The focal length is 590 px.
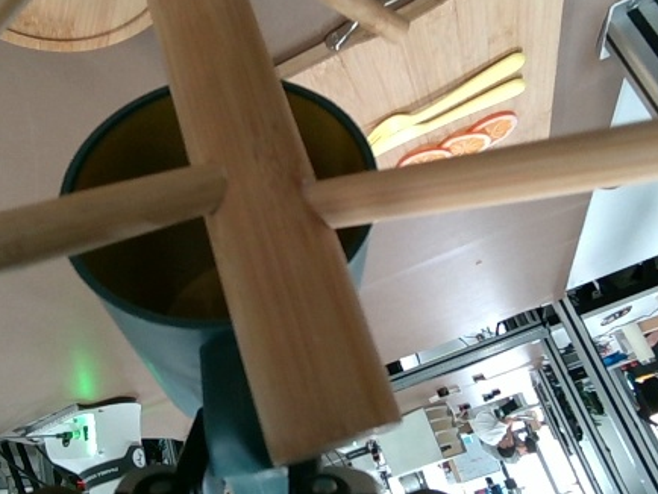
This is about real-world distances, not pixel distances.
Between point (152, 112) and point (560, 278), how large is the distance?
141.6 cm

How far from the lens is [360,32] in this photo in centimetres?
43.2

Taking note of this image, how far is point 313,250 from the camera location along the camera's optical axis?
0.356 ft

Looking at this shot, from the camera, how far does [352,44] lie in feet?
1.411

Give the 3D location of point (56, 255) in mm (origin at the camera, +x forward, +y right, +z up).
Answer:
(92, -44, -1)

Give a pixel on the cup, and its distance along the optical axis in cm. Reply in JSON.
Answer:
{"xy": [200, 267], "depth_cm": 22.3}

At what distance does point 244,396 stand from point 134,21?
298mm

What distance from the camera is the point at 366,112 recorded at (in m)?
0.514

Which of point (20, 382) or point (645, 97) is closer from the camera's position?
point (645, 97)

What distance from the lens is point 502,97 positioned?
0.554 m

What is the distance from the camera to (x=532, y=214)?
956 millimetres

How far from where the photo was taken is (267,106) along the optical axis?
0.120m

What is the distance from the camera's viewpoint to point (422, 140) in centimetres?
58.8

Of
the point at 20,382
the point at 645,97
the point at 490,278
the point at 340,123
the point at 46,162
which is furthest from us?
the point at 490,278

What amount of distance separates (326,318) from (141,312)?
48 mm

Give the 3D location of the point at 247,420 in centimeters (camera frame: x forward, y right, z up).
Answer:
(12.6, -1.8, -3.7)

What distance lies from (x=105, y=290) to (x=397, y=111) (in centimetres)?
43.2

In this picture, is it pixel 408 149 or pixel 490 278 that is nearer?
pixel 408 149
